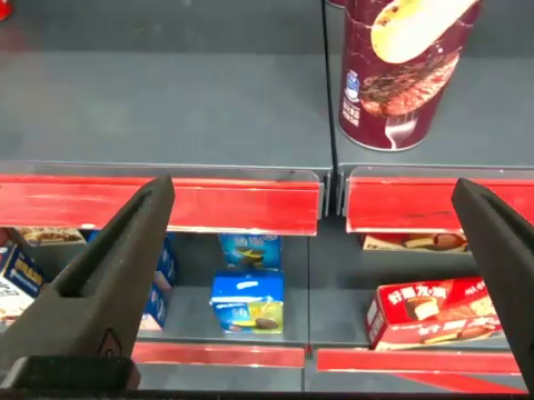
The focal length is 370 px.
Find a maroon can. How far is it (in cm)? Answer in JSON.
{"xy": [406, 33], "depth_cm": 18.3}
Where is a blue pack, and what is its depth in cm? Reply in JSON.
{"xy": [248, 292], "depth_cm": 47.3}
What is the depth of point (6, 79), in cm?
30.9
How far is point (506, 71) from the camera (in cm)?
29.7
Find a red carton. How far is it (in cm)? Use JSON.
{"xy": [438, 311], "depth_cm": 47.6}
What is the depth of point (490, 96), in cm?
27.8
